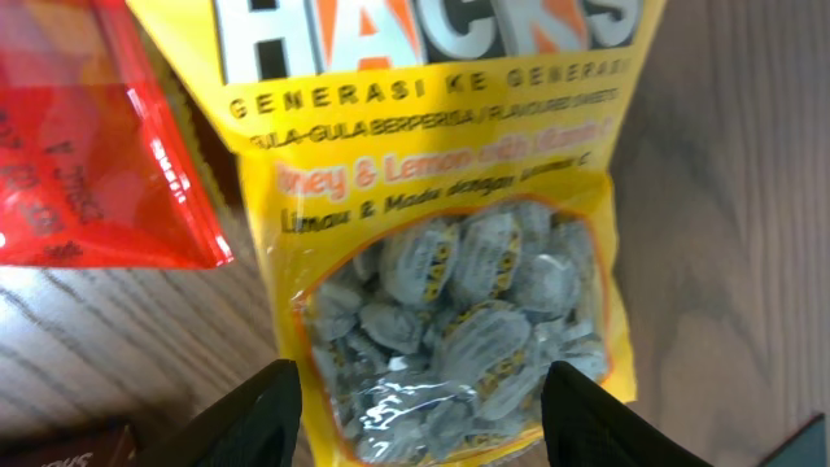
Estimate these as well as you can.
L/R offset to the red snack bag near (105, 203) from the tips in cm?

left: 5.3

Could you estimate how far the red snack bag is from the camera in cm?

7.2

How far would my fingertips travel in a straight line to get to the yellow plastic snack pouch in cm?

5.8

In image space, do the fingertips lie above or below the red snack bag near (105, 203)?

below

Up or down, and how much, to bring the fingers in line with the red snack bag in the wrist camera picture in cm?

up: 4.5

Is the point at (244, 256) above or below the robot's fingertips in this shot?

above

